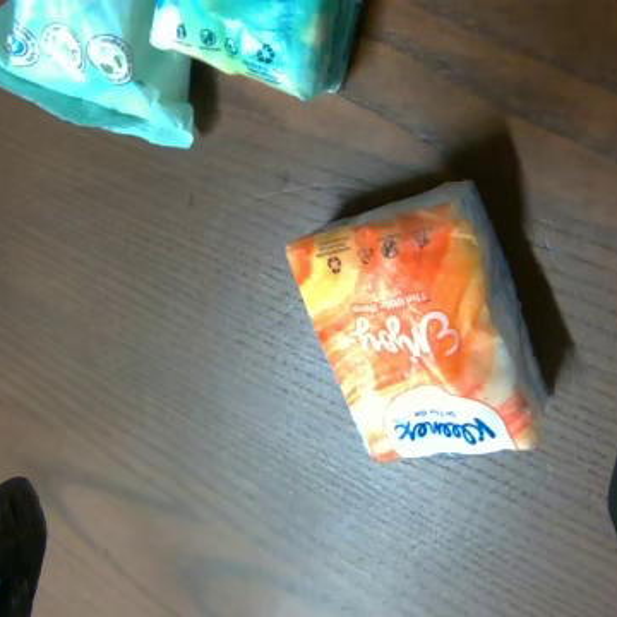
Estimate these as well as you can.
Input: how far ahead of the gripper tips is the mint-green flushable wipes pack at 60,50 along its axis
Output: Roughly 4.1 inches.
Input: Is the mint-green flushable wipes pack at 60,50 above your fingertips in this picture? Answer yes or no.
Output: Yes.
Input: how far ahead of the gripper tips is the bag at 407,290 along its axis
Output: Roughly 2.4 inches.
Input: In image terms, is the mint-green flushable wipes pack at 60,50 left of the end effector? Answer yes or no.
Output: Yes.
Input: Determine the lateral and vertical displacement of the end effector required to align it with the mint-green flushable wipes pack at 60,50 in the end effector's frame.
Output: 2.9 inches to the left / 2.8 inches up.
